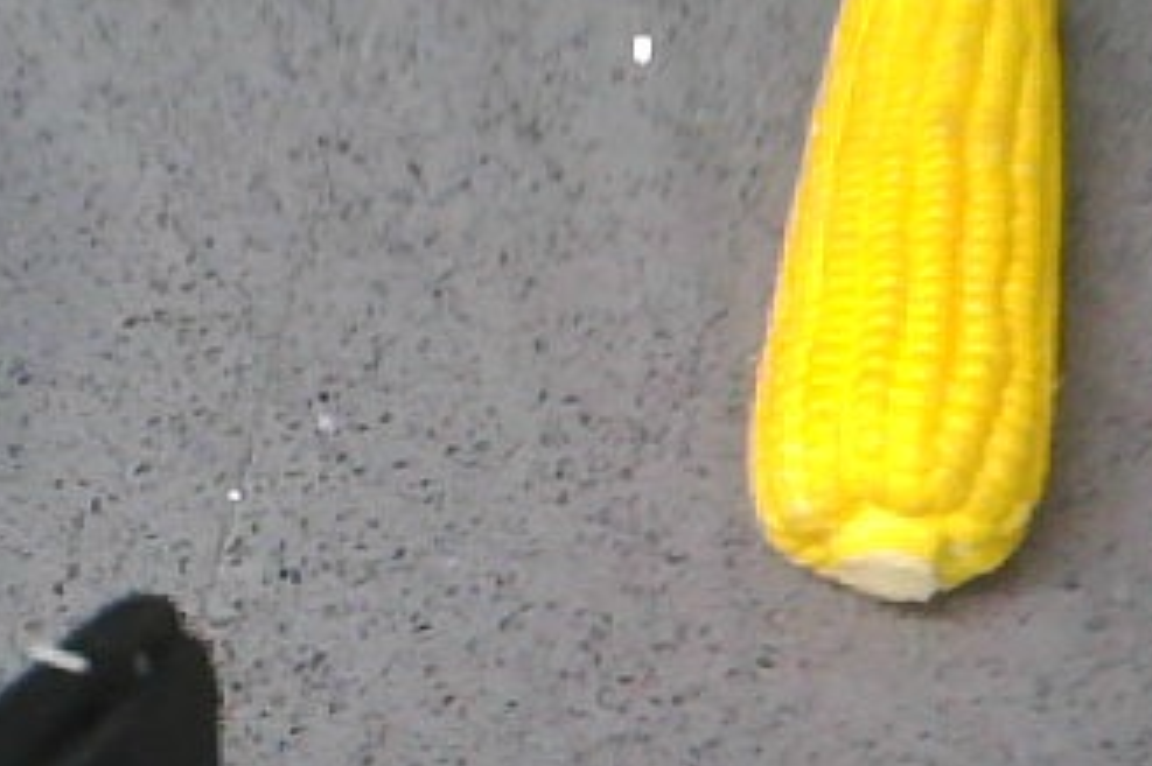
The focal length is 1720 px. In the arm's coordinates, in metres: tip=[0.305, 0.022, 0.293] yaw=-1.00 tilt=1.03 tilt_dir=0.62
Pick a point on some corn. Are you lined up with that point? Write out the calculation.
Corn: at (905, 383)
Spot straight below the gripper: below the image
Error right in the image ≈ 0.021 m
Error up in the image ≈ 0.108 m
Image right, in the arm's axes = (cos(yaw), sin(yaw)) = (cos(-1.00), sin(-1.00)) = (0.540, -0.841)
Image up, in the arm's axes = (-sin(yaw), cos(yaw)) = (0.841, 0.540)
Move = error right × image right + error up × image up = 0.021 × (0.540, -0.841) + 0.108 × (0.841, 0.540) = (0.102, 0.041) m
Target = tip + move = (0.305, 0.022) + (0.102, 0.041) = (0.407, 0.063) m
Length of the move = √(0.102² + 0.041²) = 0.110 m
Lined up (within 0.02 m)? 0.110 ≥ 0.02, so no
